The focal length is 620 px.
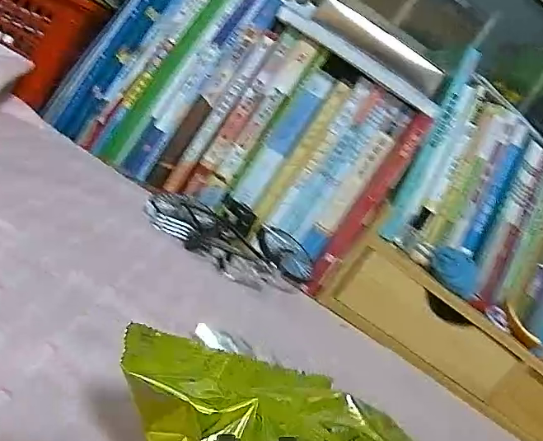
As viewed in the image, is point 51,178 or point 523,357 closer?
point 51,178

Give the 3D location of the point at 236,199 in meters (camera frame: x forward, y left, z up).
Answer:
(0.698, 0.040, 0.025)

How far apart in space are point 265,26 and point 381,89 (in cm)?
14.1

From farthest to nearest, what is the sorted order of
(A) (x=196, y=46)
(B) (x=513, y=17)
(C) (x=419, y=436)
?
(B) (x=513, y=17) > (A) (x=196, y=46) > (C) (x=419, y=436)

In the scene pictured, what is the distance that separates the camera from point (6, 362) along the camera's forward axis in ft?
0.816

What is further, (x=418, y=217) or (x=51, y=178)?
(x=418, y=217)

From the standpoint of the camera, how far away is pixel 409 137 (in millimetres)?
644

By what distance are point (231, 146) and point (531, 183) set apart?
0.360 metres

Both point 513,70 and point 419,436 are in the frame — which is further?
point 513,70

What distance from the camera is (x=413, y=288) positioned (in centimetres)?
66.7

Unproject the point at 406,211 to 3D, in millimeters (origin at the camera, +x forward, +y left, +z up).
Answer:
(695, -153, 12)

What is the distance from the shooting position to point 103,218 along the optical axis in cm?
47.8

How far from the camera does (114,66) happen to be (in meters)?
0.620

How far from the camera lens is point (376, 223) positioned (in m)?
0.667

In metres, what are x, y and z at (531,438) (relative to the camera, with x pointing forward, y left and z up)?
(0.686, -0.326, -0.262)

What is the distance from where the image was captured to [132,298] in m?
0.380

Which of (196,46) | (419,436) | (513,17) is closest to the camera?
(419,436)

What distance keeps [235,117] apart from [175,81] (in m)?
0.076

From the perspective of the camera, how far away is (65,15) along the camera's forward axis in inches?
22.83

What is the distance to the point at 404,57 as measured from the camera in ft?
2.180

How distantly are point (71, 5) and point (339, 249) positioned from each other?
383mm

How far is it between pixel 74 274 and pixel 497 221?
0.530 metres

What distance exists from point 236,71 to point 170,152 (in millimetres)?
114
